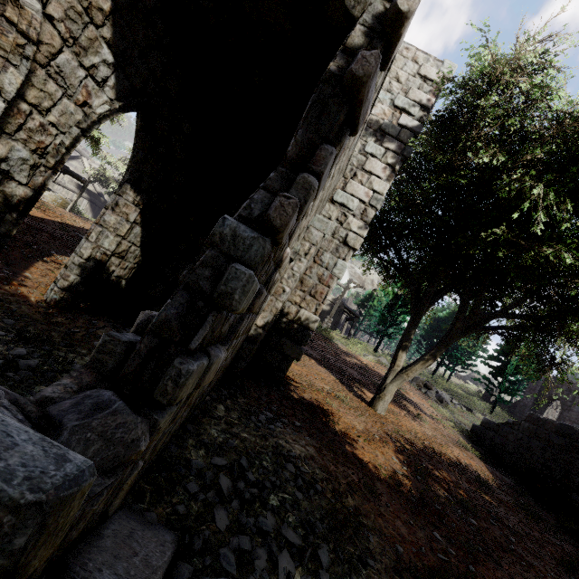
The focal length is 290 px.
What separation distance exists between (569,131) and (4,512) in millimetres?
10481

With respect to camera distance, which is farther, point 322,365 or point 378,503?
point 322,365

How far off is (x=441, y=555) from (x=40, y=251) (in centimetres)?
981

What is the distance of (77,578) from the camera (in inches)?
62.7

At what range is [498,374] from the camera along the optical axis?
24328mm

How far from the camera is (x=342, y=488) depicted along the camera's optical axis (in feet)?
14.4

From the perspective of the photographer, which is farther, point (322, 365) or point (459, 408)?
point (459, 408)

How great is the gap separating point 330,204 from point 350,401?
5719mm

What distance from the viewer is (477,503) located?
641 cm

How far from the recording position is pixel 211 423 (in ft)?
14.0

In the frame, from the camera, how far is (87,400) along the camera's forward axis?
5.91ft

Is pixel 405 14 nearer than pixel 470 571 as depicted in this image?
Yes

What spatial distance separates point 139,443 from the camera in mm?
1896

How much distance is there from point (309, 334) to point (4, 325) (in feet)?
18.7

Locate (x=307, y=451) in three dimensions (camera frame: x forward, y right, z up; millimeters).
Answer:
(4750, 289, -2664)

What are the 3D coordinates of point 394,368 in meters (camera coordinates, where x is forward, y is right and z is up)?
(9.20, 3.35, -2.52)

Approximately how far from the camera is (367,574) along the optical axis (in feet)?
10.3

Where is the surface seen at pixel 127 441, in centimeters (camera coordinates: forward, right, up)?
(181, -102, -95)

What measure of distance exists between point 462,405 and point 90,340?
23435 mm

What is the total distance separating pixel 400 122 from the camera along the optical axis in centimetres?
816

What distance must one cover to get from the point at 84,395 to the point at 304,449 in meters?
3.85

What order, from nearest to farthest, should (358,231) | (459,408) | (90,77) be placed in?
(90,77), (358,231), (459,408)

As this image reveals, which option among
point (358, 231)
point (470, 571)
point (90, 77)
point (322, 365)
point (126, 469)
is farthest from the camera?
point (322, 365)
